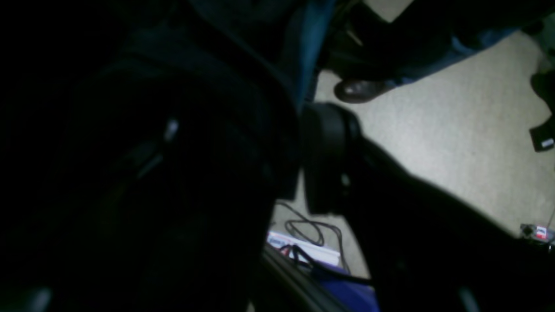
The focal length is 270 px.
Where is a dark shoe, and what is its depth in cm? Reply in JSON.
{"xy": [356, 91], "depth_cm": 100.5}
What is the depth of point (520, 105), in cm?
123.7
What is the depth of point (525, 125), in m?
1.225
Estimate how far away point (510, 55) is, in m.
1.271
